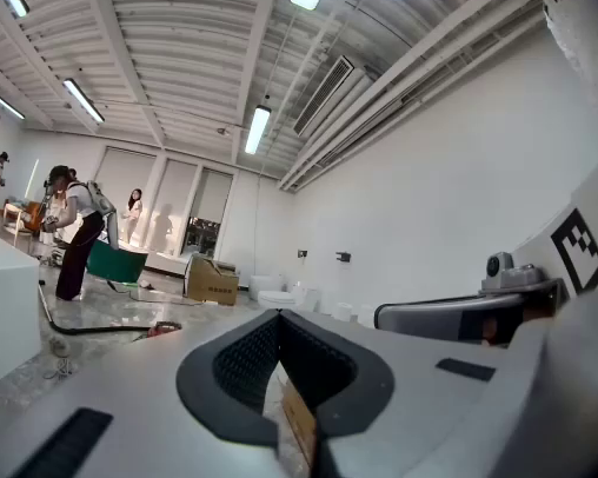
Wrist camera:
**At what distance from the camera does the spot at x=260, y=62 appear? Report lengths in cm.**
140.8 cm

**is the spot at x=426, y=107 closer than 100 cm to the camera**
no

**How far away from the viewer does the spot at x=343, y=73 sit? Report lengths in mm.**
1352 mm

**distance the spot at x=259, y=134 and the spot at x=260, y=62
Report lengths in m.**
1.017 m

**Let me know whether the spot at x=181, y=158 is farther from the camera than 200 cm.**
yes

